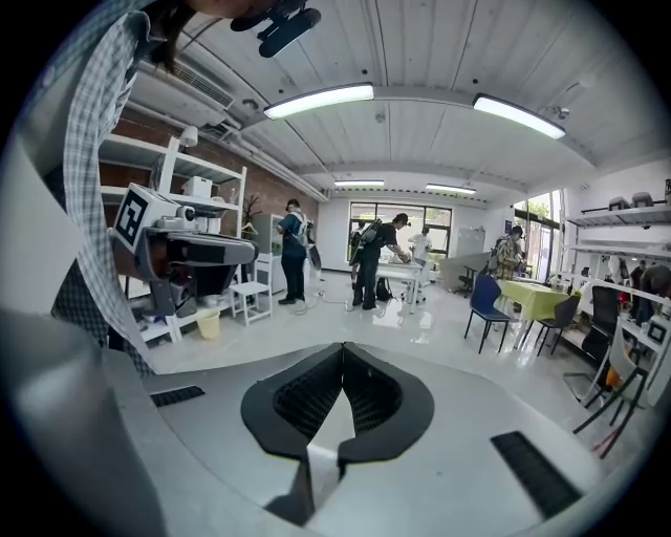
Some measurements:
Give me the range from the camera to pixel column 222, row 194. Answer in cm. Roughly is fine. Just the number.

207

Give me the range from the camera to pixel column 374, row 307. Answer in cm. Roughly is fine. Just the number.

253

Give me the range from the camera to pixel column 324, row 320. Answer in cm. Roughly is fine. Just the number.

208

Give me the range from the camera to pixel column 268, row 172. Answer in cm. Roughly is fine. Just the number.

300

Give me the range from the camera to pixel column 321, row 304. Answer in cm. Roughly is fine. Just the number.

263

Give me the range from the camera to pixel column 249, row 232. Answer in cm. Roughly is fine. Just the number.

229

